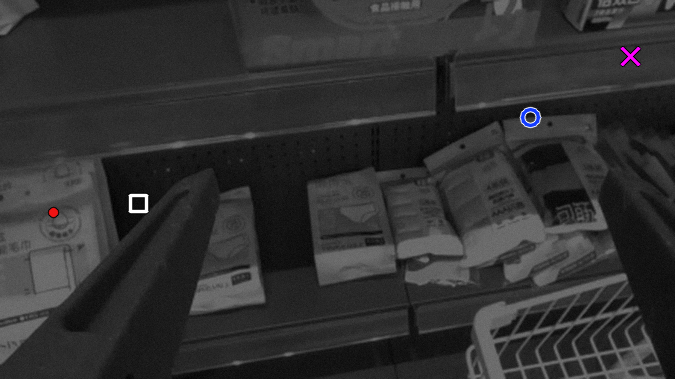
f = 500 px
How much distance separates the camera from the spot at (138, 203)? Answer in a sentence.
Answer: The camera is 845 mm from the spot at (138, 203).
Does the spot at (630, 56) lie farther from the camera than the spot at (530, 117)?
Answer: no
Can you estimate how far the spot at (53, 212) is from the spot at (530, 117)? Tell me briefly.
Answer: Around 733 mm.
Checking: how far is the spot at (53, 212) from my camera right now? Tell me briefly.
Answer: Close to 721 mm.
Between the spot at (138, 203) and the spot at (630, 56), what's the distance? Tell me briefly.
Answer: Roughly 729 mm.
